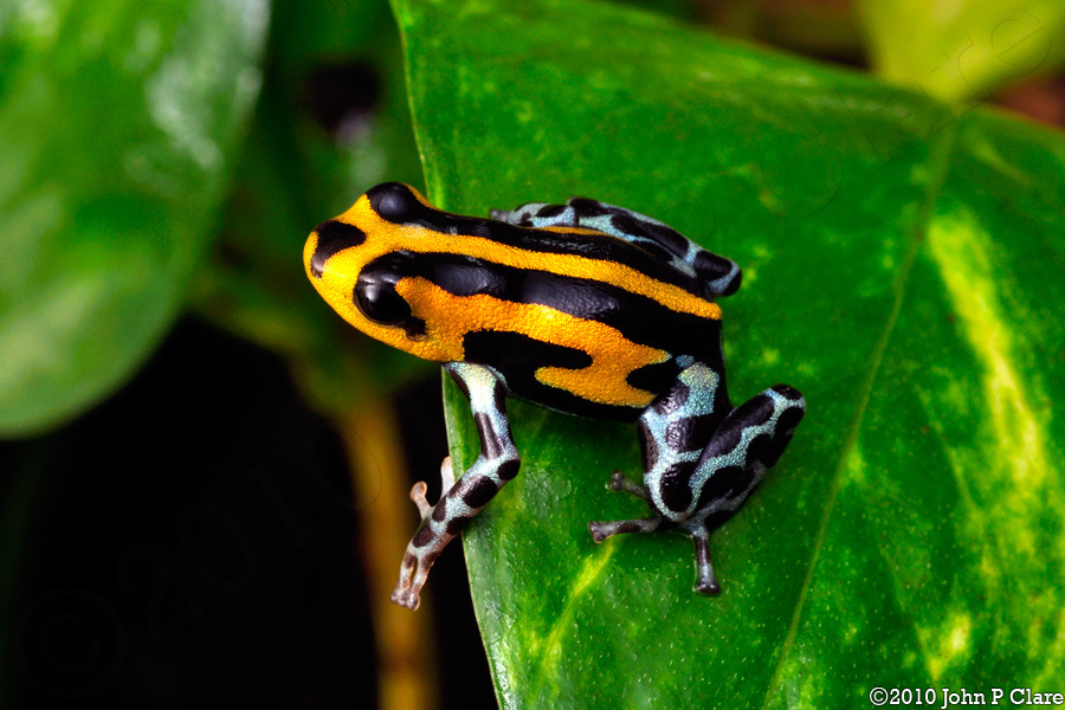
(1) From where this photo was taken, how far away is the frog @ x=559, y=349? Answer in centimetres. Format: JSON
Solution: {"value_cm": 5.4}
(2) Find the depth of the spot at pixel x=961, y=534. Answer in centimetres. Format: JSON
Solution: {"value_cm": 5.4}
(3) please estimate depth for the spot at pixel x=966, y=135
Answer in centimetres. Format: JSON
Solution: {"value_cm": 6.4}
(4) How far are the frog @ x=559, y=349 and the spot at pixel x=966, y=135 from each other? Answer in centimetres. Format: JSON
Solution: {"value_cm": 2.4}
(5) Depth reading at the spot at pixel x=948, y=10? Answer in centimetres. Format: JSON
Solution: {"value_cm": 7.3}
